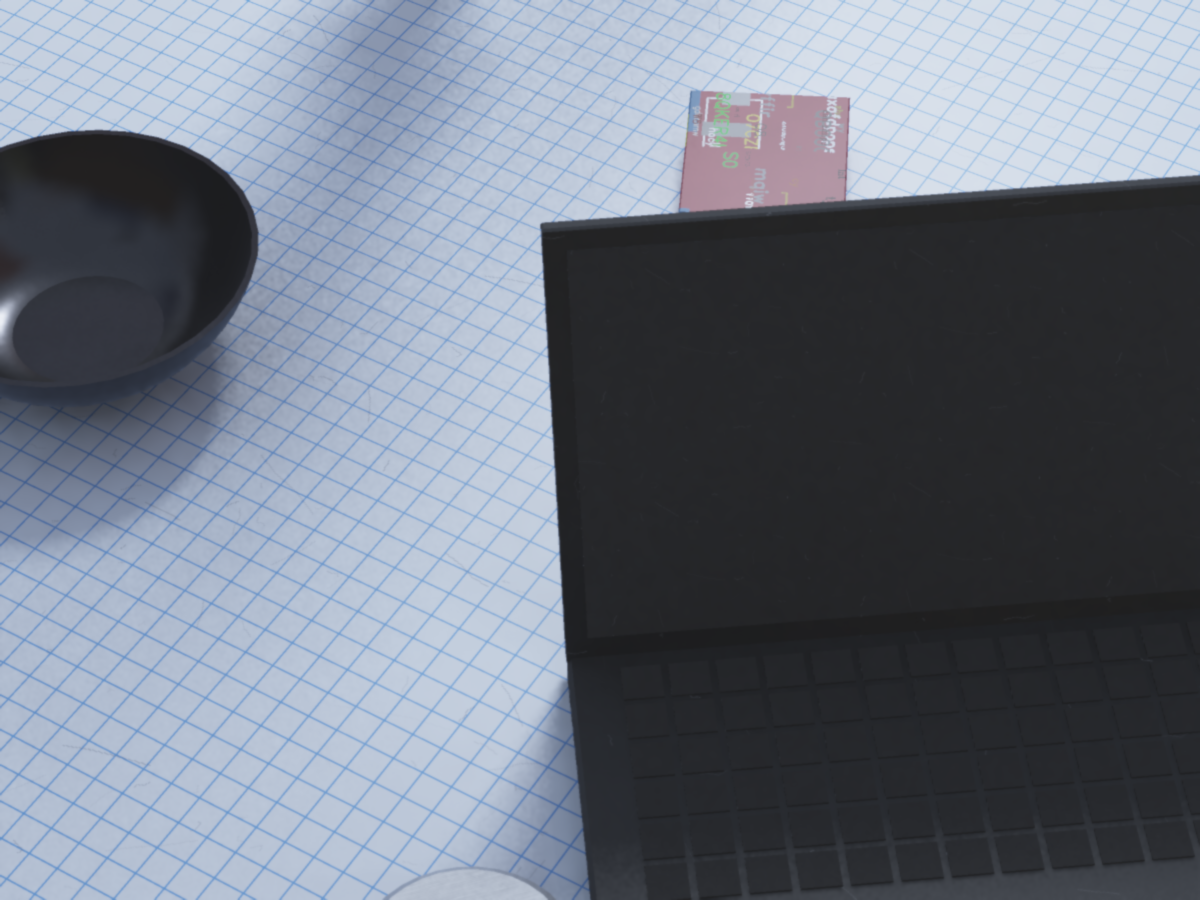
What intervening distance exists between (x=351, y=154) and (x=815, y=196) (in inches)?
8.91

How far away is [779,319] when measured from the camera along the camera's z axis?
1.10 m

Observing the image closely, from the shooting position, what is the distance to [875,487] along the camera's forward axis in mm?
1140

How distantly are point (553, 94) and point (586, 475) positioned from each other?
342 millimetres

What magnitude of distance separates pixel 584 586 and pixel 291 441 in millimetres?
180

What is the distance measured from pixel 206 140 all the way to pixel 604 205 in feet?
0.64

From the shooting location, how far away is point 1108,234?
43.21 inches

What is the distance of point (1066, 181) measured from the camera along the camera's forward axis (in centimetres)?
136.9

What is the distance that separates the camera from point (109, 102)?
1.42 meters

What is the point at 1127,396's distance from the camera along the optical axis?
1130mm

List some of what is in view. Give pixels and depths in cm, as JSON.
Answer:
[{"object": "laptop", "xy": [884, 544], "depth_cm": 115.3}]

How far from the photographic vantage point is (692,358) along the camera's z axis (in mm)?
1108

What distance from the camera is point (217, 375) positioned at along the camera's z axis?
129.2 centimetres

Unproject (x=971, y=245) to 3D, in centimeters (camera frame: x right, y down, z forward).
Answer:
(13.9, -7.7, 109.5)

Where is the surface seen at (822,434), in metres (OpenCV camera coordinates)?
(0.086, -0.006, 1.127)

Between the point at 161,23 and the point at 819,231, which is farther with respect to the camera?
the point at 161,23

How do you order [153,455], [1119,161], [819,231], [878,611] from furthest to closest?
1. [1119,161]
2. [153,455]
3. [878,611]
4. [819,231]
